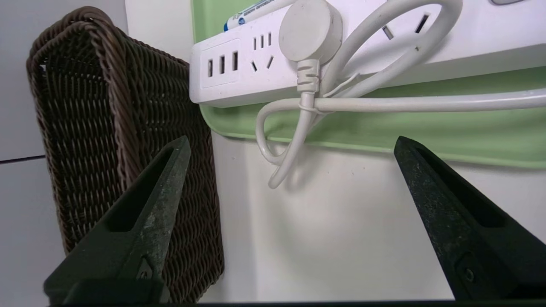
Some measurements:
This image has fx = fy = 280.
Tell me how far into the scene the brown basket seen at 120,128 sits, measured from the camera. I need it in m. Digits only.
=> 0.180
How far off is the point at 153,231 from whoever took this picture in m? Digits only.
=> 0.081
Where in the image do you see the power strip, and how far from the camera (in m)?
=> 384,42, 0.121 m
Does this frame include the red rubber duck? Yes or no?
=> no
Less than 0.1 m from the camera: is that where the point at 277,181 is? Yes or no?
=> no
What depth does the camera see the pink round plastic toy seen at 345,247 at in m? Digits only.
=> not in frame
